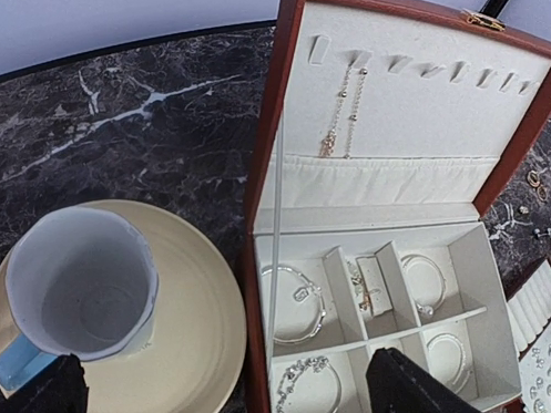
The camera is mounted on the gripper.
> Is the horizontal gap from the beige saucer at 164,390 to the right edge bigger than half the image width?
yes
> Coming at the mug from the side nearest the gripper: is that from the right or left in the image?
right
